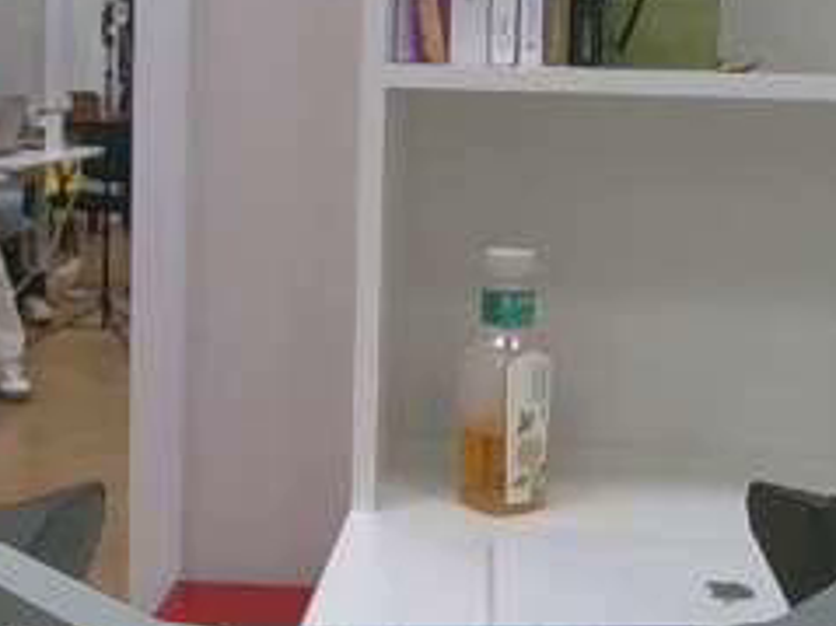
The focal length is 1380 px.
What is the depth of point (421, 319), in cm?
128.2
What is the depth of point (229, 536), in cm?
134.0
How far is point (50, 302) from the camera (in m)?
5.733
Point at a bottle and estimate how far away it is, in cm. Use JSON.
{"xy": [505, 365], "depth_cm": 104.5}
